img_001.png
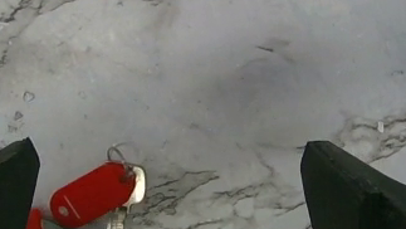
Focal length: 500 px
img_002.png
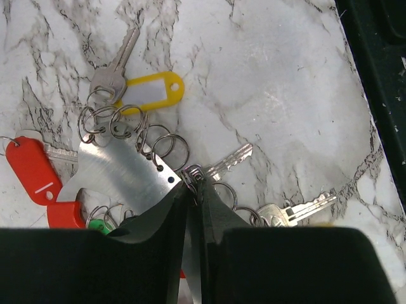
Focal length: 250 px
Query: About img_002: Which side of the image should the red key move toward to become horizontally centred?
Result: right
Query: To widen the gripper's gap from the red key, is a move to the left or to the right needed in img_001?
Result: right
